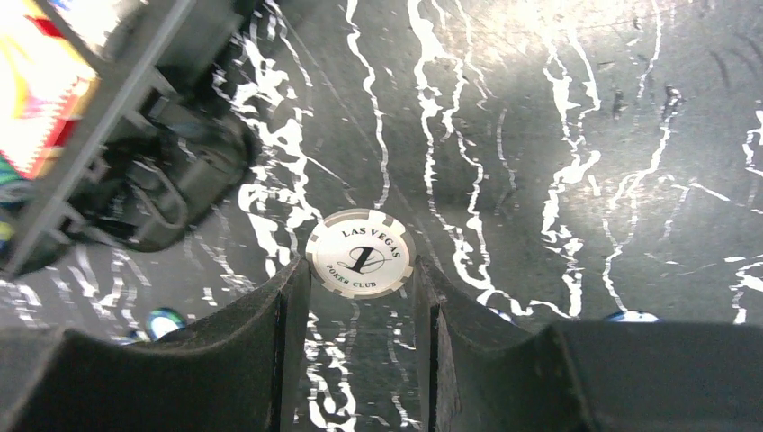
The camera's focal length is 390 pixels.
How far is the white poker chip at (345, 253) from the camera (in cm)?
14.7
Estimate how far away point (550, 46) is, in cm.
18.3
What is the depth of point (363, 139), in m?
0.225
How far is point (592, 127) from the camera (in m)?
0.188
